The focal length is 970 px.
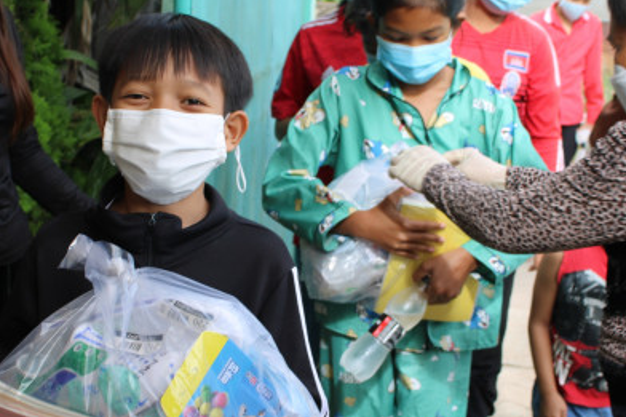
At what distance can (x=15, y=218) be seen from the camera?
247 cm

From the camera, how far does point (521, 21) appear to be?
3.65 meters

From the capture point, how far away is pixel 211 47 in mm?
1590

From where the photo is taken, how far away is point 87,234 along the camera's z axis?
1.54m

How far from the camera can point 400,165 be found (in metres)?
2.02

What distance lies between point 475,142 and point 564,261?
0.42m

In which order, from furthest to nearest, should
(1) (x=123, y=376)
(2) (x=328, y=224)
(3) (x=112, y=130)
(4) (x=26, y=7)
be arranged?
(4) (x=26, y=7) > (2) (x=328, y=224) > (3) (x=112, y=130) > (1) (x=123, y=376)

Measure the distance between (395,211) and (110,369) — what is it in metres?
1.26

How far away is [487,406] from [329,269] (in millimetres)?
1715

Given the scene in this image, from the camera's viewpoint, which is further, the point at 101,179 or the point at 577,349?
the point at 101,179

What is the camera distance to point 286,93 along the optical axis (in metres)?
3.50

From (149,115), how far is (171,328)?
0.43 metres

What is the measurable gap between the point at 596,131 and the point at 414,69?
1.97 ft

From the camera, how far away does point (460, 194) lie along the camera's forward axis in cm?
186

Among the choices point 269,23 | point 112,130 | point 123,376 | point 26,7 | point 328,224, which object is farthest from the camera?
point 269,23

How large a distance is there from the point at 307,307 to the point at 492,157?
3.18ft

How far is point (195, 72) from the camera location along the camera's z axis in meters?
1.57

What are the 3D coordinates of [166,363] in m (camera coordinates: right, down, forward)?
(-0.18, 0.19, 1.17)

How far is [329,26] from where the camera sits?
3453mm

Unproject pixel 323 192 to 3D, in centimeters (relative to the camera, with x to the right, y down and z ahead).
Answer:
(3, -4, 240)

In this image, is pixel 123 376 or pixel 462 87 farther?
pixel 462 87

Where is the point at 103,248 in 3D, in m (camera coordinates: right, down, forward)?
(-0.29, 0.06, 1.34)
